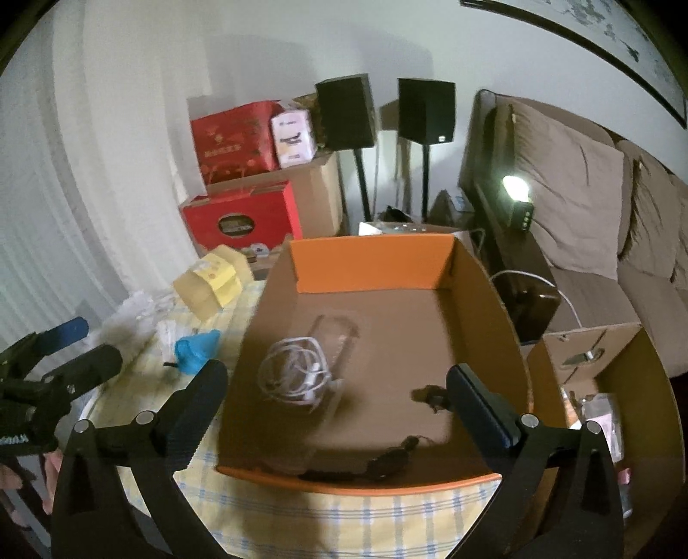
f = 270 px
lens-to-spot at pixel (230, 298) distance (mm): 420
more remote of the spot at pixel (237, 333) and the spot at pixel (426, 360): spot at pixel (237, 333)
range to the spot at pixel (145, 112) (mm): 403
